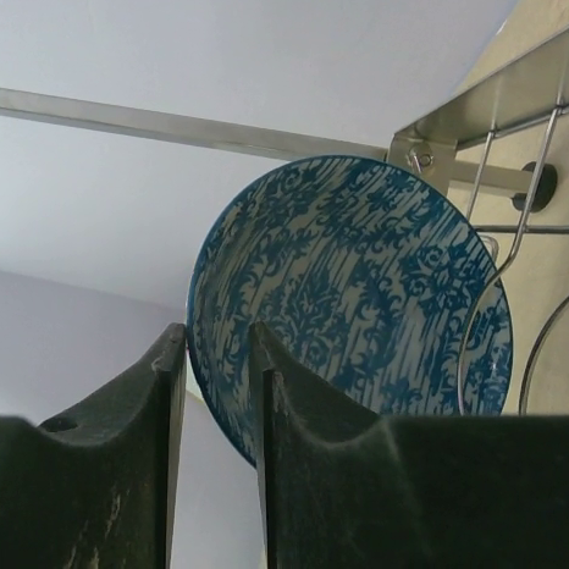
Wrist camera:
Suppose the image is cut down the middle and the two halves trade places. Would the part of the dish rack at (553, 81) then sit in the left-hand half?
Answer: yes
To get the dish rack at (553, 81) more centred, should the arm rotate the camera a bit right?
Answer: yes
